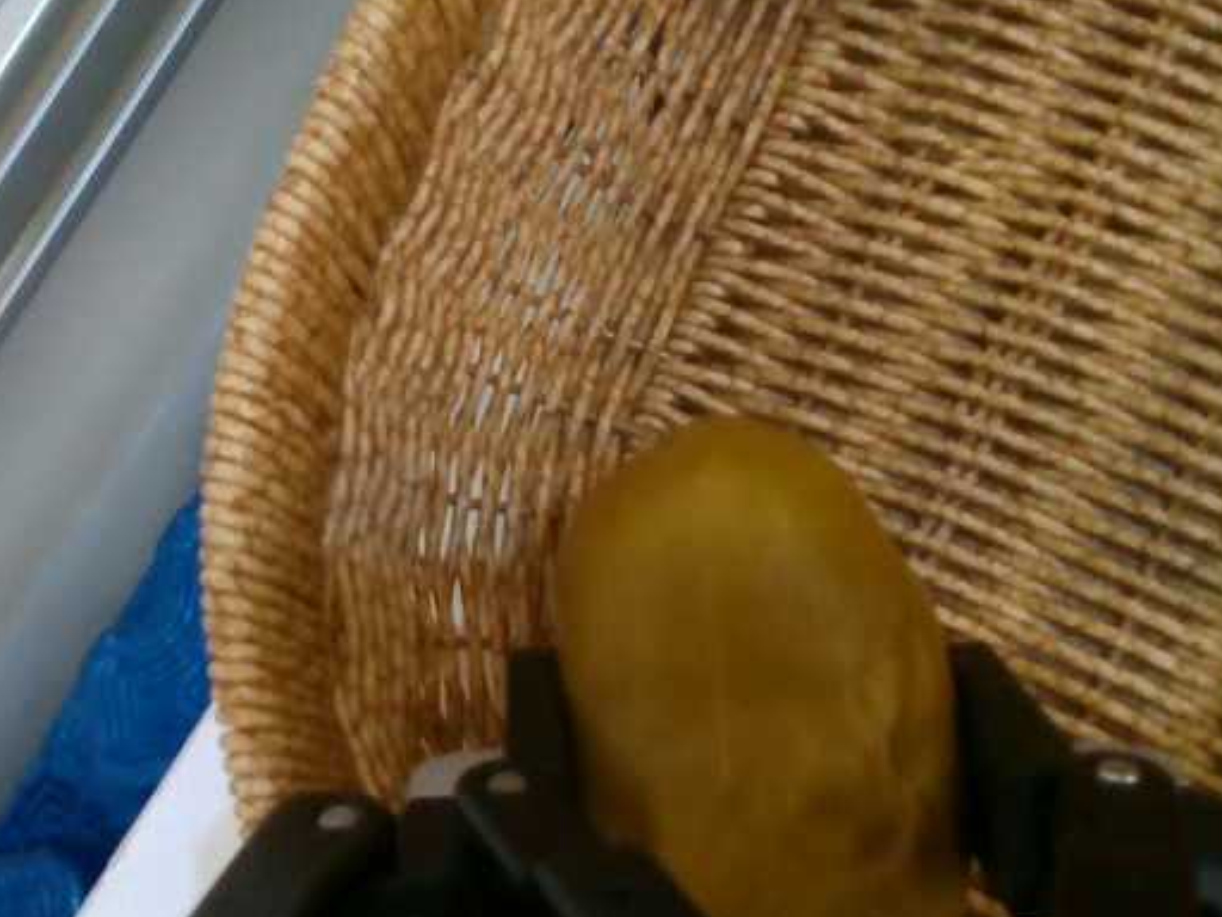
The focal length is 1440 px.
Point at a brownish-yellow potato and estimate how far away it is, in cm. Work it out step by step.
Location: (760, 672)
Opposite edges: (577, 718), (948, 664)
Size in the image = √((948 − 577)² + (718 − 664)²) = 375 px
Actual size ≈ 4.3 cm
Distance = focal length × actual size ÷ size in the image = 1440 × 4.3 ÷ 375 = 16.5 cm
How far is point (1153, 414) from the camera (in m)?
0.23
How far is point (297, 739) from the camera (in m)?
0.18
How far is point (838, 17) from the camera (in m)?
0.24
